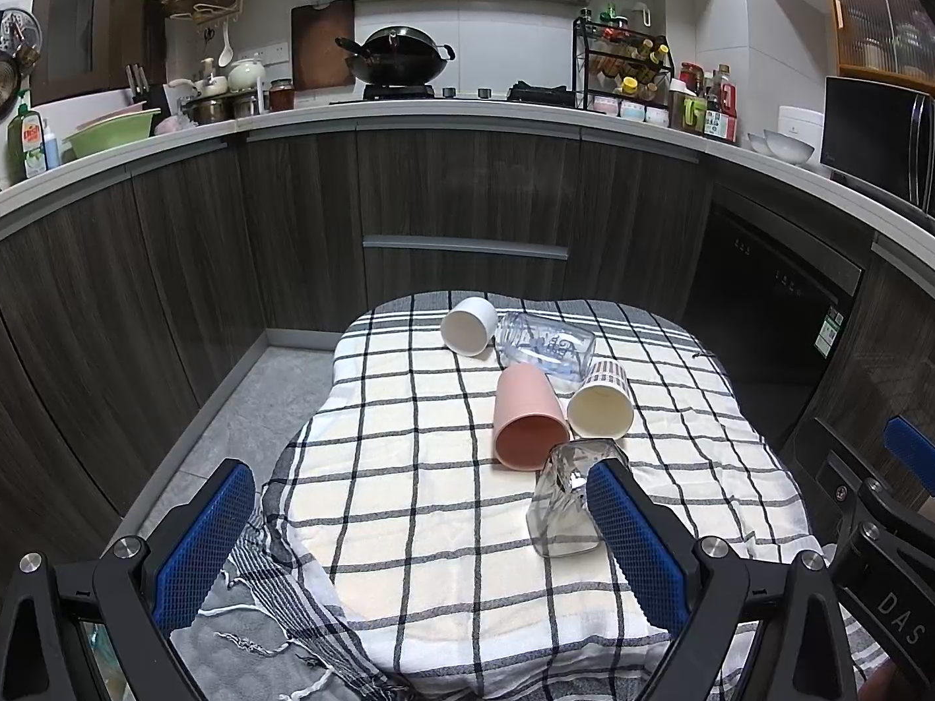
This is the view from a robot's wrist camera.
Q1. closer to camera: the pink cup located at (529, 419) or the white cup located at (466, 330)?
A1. the pink cup

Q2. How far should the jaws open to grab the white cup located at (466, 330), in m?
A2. 0.081 m

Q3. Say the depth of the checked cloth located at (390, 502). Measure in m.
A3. 0.354 m

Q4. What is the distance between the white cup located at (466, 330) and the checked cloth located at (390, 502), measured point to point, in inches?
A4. 10.3 in

